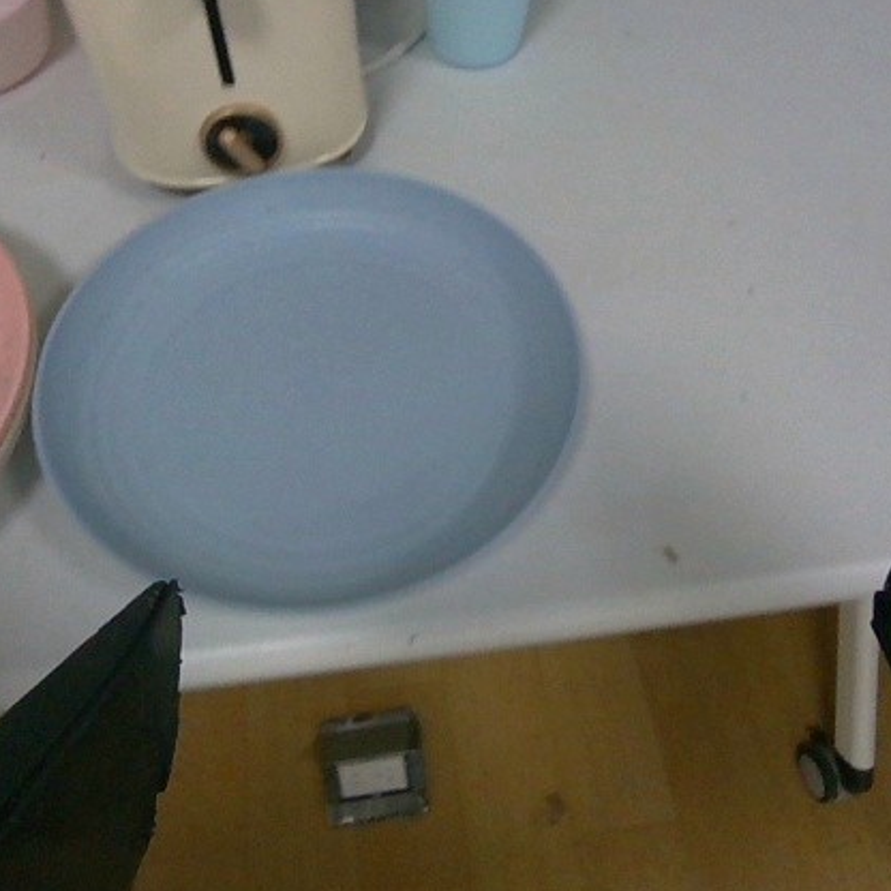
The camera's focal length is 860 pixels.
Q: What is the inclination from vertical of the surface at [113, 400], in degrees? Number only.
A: 63
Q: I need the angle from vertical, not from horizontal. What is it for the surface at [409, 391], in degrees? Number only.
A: 88
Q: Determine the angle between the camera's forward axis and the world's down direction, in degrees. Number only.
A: 31
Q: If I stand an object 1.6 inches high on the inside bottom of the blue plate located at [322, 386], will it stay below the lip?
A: no
